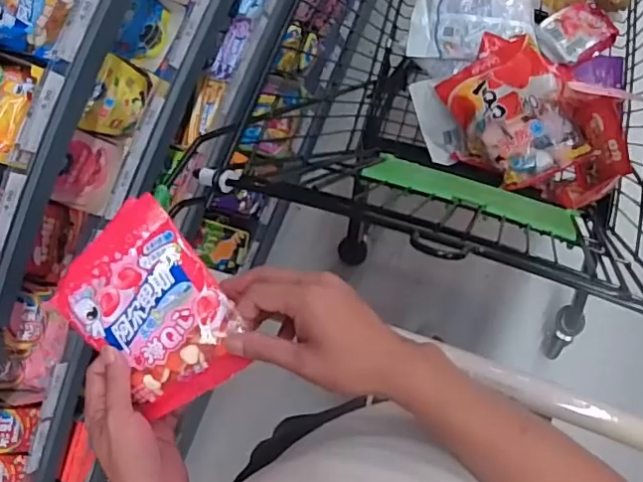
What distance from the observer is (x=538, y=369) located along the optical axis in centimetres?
127.2

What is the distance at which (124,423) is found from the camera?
414 mm

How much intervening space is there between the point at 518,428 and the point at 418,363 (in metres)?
0.09

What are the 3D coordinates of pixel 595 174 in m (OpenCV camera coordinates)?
(0.406, -0.115, 0.845)

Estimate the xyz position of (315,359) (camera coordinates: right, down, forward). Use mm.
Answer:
(-4, 81, 418)

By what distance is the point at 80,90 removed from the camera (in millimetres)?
687

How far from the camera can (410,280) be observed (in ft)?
4.57

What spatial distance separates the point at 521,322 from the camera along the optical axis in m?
1.33

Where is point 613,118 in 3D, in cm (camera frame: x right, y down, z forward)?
(40.1, -18.6, 76.7)

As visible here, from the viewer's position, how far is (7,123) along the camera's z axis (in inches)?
25.61

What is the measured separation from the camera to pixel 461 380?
42.3cm

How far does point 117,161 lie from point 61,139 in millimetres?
194

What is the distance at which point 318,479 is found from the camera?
0.39 meters

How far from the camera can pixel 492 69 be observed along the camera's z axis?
2.852ft
